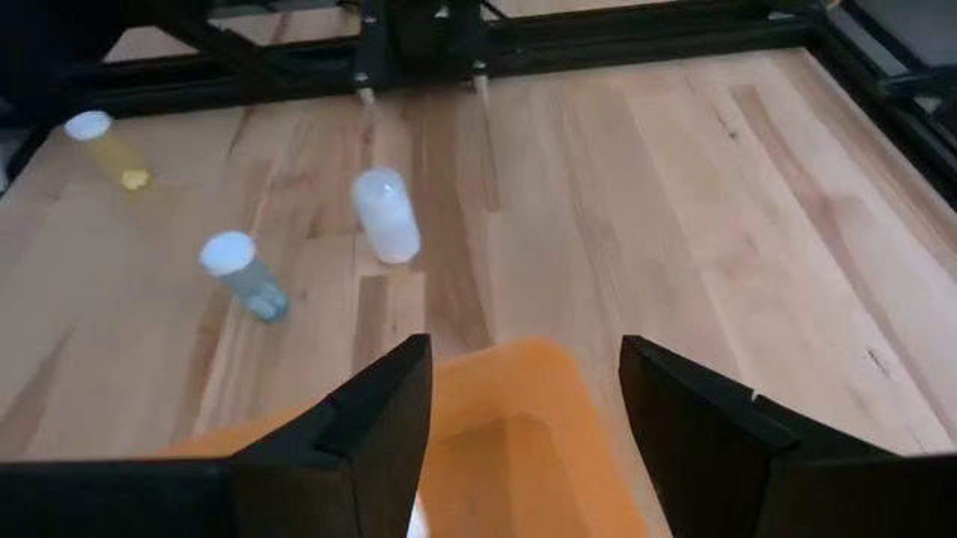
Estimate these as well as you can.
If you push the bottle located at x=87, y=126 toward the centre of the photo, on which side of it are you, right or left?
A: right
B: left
B
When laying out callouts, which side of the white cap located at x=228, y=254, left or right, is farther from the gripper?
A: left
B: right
A
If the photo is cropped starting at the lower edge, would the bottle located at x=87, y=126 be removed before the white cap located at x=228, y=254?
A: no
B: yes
A
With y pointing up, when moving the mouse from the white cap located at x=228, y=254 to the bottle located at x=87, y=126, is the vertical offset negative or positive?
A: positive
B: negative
A
